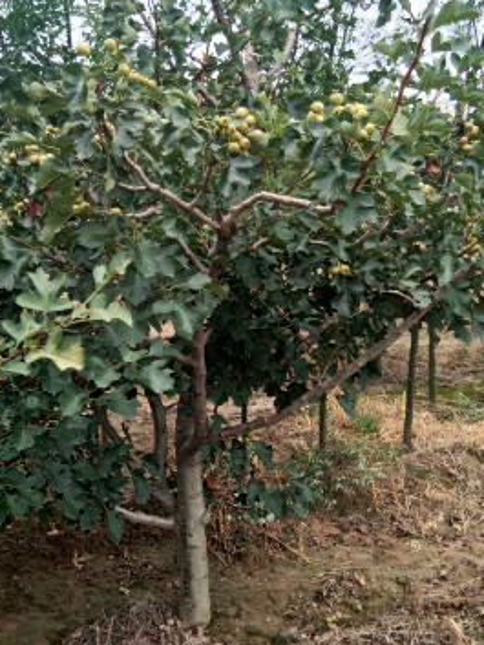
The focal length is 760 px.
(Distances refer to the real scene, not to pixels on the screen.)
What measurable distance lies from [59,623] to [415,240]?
2.10 m

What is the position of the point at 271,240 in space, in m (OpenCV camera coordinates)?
(0.08, -0.24, 2.19)

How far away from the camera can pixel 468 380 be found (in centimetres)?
729

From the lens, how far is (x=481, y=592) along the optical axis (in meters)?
3.23

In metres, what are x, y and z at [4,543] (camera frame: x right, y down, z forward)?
(-1.19, 1.10, 3.87)

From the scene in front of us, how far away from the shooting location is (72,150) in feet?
5.53

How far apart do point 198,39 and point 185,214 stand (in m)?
1.11

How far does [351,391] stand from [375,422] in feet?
9.04

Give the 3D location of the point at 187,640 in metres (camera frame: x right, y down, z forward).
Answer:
(-0.20, 1.16, 2.87)

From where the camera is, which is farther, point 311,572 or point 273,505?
point 311,572

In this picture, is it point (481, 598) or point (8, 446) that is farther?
point (481, 598)

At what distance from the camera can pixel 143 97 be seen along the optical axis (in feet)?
5.69

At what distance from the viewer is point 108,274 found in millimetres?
1533

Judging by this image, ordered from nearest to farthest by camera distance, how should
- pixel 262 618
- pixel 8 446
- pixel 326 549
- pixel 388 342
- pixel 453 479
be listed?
pixel 8 446, pixel 388 342, pixel 262 618, pixel 326 549, pixel 453 479

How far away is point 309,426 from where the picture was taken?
5.51m

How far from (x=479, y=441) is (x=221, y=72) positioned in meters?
3.48

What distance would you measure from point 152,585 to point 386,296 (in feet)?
5.78

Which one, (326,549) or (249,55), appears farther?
(326,549)

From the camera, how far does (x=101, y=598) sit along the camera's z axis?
3.36 m

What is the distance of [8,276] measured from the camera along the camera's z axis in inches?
72.6

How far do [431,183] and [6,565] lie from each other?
2.60 m

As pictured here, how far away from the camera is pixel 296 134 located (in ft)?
5.70

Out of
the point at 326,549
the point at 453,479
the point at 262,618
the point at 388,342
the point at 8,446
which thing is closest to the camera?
the point at 8,446
